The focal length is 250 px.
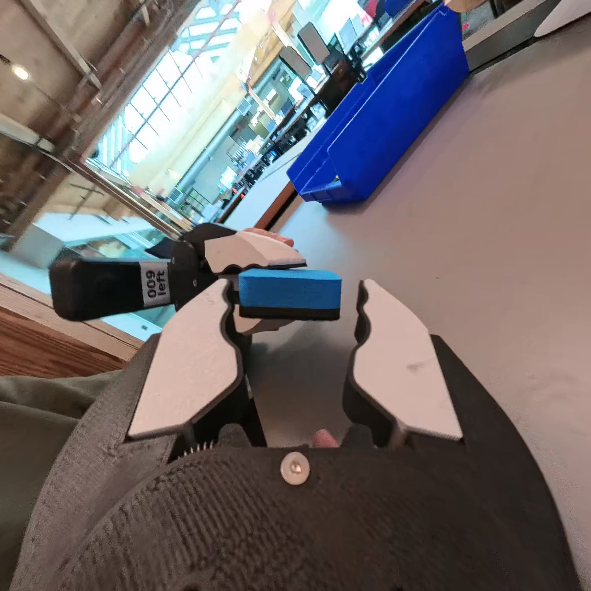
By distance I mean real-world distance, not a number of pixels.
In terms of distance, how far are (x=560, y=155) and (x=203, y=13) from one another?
6.657m

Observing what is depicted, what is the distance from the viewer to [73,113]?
3.838 metres

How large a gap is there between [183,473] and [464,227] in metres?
0.271

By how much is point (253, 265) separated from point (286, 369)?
17.9 centimetres

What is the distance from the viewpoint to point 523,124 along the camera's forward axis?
0.812 ft

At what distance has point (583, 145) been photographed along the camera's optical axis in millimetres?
189

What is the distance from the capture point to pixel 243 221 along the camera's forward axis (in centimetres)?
108.6

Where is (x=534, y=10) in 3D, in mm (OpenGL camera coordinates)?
(353, 421, -365)

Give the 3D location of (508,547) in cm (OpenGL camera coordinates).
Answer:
(3.5, -4.2, -4.1)

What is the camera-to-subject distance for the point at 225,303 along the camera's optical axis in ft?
0.343

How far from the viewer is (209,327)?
0.302 feet

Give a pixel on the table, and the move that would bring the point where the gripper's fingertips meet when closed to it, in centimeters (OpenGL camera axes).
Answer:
[479,255], offset (14.8, 2.4, -5.5)

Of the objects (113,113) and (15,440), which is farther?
(113,113)

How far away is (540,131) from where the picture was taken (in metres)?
0.227

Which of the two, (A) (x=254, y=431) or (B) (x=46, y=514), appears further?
(A) (x=254, y=431)

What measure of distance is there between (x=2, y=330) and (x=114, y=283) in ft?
2.364

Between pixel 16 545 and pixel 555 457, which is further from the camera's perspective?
pixel 16 545

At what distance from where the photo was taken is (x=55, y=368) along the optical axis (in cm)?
66.3
